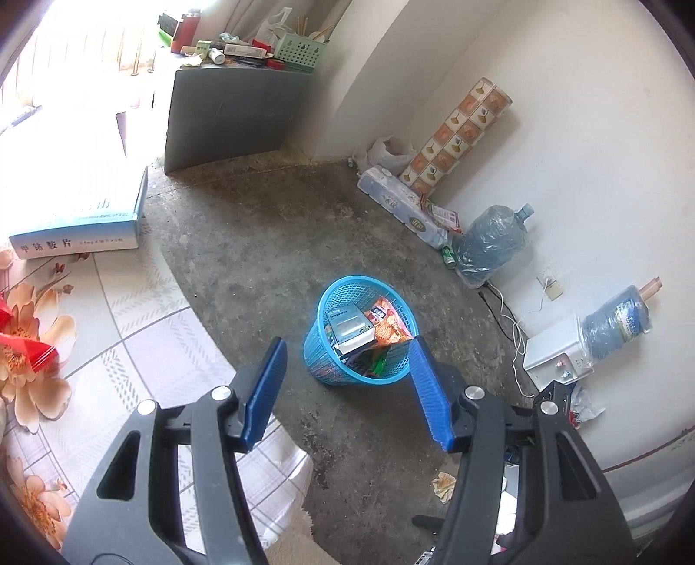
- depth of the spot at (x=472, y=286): 1.261 m
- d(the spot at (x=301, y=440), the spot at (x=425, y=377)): 0.606 m
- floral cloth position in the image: (x=130, y=347)
